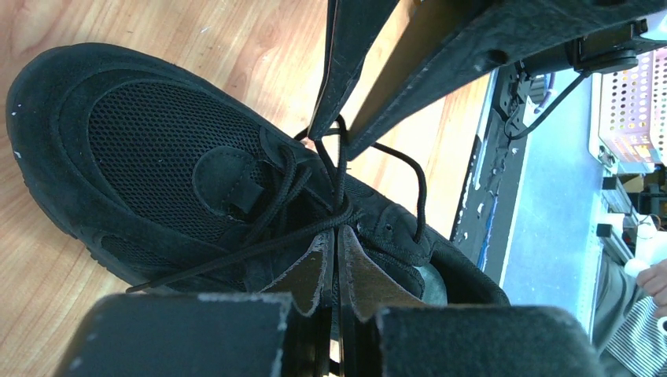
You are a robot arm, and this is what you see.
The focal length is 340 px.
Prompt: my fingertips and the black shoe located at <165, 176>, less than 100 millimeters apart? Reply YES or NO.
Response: YES

